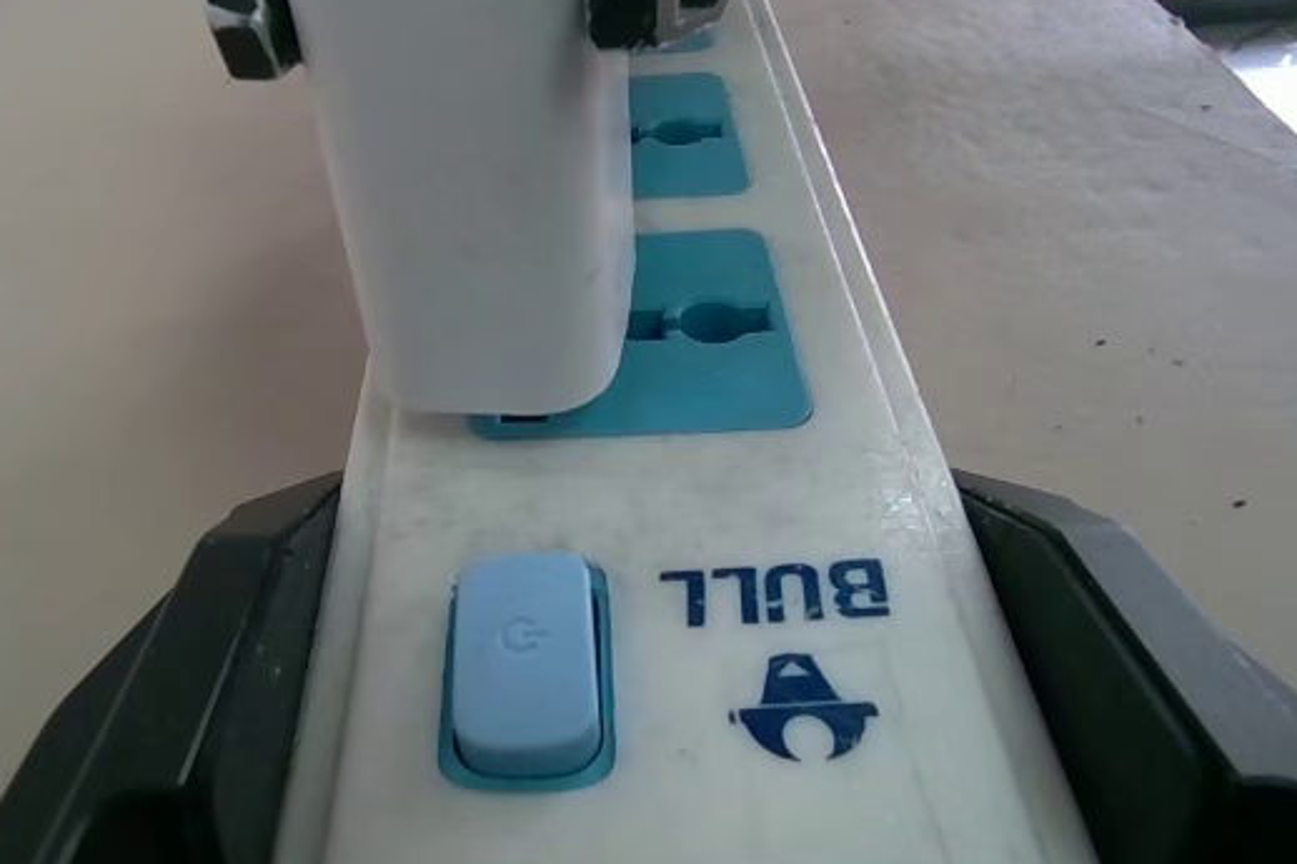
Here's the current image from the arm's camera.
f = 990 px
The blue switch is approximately 1.1 cm in width.
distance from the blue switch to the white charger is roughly 4.1 cm
